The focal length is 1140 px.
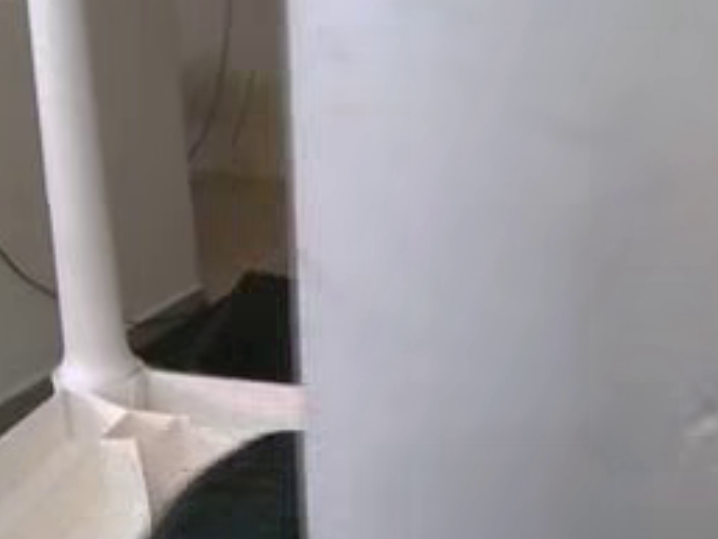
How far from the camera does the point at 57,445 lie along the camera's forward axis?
0.58 meters

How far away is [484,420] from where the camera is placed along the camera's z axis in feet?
0.20

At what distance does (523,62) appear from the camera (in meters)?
0.06

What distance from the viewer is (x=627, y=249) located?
5.9cm

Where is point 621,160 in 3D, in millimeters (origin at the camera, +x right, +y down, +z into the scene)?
(13, -6, 58)

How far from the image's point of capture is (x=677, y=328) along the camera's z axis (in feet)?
0.20

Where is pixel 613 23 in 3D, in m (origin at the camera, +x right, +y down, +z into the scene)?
(0.013, -0.012, 0.057)

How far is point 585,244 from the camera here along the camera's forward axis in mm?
58

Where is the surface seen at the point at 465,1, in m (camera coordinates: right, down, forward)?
(0.005, -0.014, 0.058)

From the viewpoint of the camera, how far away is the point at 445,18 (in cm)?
5.9

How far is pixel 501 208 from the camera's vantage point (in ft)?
0.19

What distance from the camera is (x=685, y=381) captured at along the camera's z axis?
6.1 cm
